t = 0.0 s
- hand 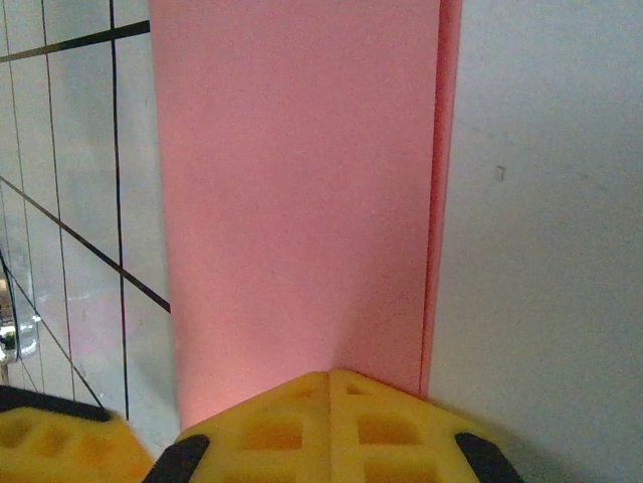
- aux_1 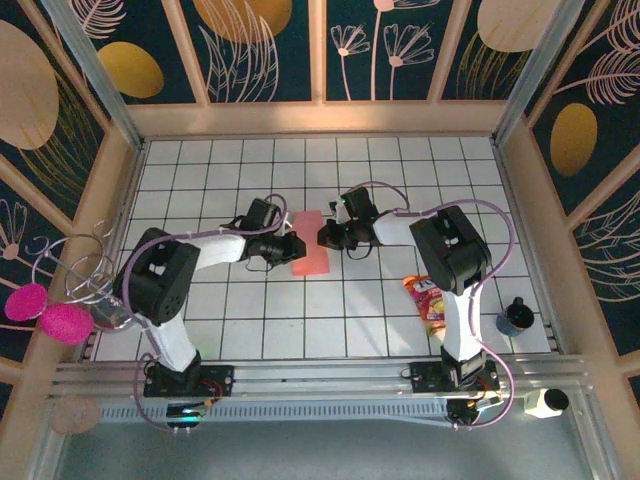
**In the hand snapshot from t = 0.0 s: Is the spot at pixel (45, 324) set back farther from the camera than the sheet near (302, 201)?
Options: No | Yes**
Yes

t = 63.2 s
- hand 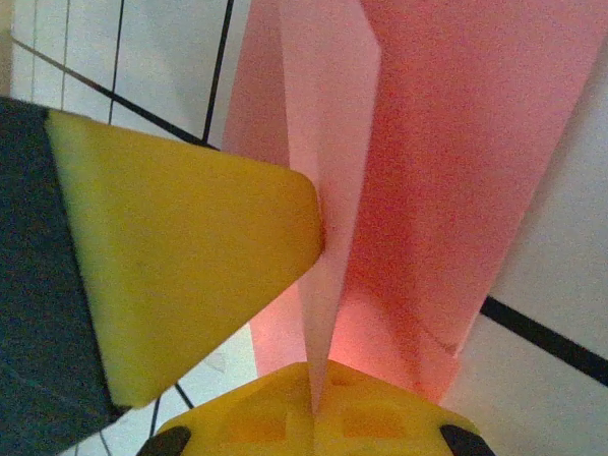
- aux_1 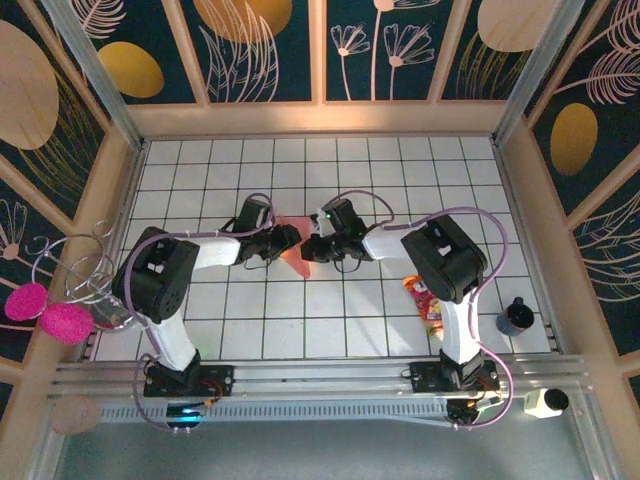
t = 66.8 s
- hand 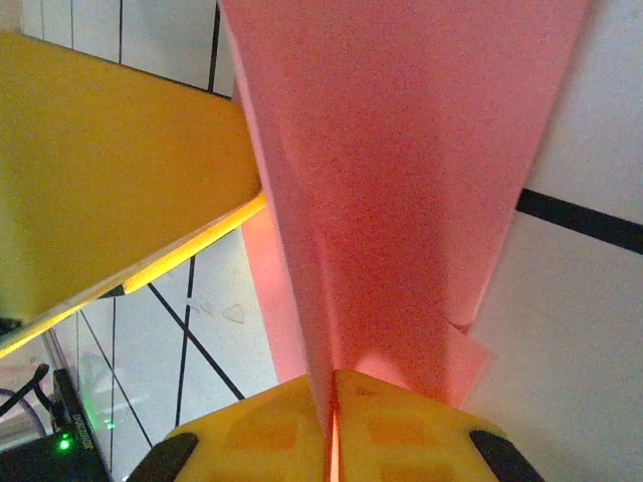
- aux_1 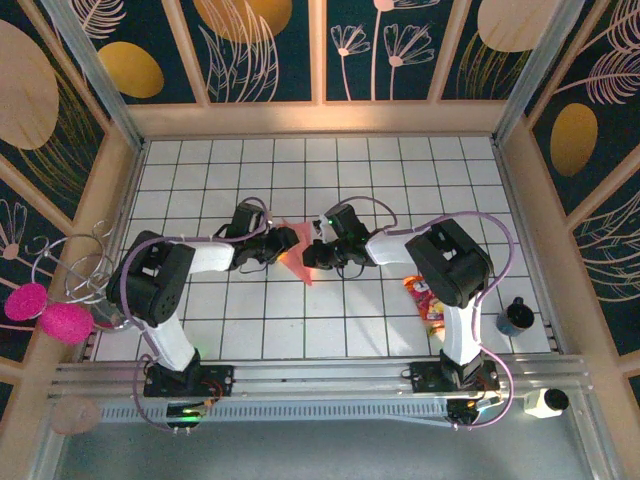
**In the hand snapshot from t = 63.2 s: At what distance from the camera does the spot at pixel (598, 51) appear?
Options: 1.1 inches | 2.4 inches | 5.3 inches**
2.4 inches

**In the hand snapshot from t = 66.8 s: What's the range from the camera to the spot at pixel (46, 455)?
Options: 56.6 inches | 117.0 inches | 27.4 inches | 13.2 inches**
13.2 inches

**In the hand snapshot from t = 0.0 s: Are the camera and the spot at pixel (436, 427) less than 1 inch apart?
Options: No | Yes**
No

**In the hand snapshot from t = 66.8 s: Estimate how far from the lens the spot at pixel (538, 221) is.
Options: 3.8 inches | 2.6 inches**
2.6 inches

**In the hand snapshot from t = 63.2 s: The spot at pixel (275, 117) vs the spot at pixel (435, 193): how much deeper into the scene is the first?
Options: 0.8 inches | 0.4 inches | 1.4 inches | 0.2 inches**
1.4 inches

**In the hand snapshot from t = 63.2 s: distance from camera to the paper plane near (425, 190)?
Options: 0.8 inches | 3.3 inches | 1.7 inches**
3.3 inches

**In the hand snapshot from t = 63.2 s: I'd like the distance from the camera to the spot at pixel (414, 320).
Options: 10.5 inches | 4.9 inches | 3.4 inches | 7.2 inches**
3.4 inches

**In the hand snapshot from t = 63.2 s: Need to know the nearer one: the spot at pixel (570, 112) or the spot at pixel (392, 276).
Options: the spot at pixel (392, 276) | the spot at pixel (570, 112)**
the spot at pixel (570, 112)

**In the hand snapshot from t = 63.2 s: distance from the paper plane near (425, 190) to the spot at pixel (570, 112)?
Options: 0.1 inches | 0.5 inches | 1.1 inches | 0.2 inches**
1.1 inches

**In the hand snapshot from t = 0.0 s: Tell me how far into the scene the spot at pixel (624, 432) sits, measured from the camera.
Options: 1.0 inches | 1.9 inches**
1.9 inches

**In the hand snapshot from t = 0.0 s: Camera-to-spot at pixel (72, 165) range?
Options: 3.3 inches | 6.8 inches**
6.8 inches

